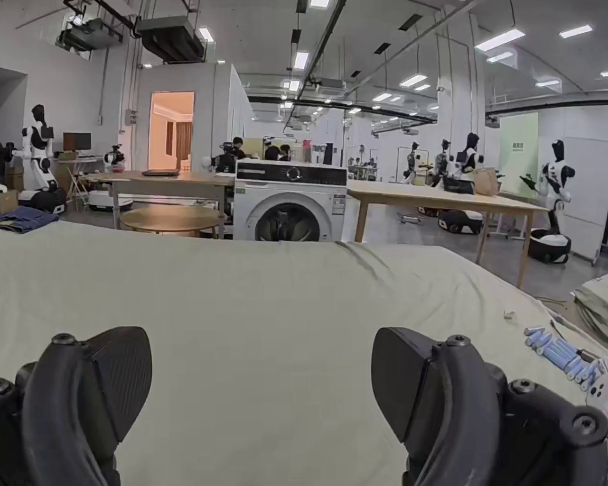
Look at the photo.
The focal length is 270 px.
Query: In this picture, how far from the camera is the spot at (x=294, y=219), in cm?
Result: The depth is 146.0 centimeters.
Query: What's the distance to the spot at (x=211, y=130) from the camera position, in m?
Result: Somewhere near 5.614 meters.
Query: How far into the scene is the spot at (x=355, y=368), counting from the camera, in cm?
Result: 39.7 centimeters.
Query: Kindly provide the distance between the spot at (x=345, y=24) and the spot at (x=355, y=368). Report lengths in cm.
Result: Just about 896.2 centimeters.
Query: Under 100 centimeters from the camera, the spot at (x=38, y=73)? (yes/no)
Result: no
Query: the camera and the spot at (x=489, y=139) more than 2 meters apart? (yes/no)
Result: yes
